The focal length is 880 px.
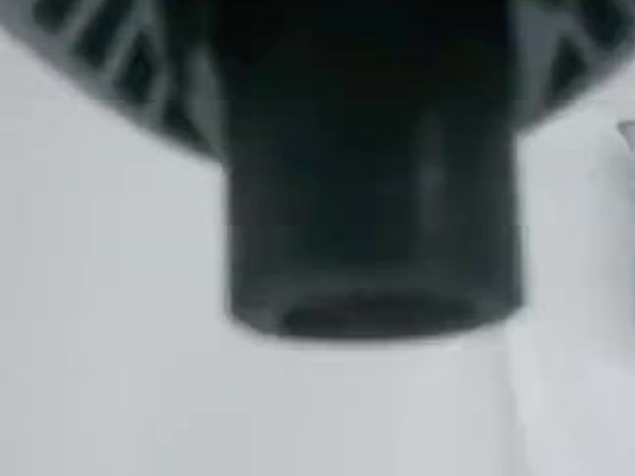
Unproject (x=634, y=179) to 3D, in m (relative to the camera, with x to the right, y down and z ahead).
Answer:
(0.078, -0.014, 0.220)

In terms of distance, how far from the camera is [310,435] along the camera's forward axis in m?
0.219

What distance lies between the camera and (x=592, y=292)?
0.721 feet

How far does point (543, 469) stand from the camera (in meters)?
0.218

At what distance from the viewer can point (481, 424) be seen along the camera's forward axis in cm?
22.0

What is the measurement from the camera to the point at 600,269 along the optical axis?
8.65 inches

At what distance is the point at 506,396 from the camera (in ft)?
0.722

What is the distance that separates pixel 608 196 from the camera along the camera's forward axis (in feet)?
0.722

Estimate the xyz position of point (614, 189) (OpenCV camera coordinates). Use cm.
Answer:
(7.3, -1.2, 22.0)

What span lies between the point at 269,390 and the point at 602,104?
0.108 m

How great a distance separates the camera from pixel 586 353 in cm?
22.0

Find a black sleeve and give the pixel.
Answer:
(375, 238)
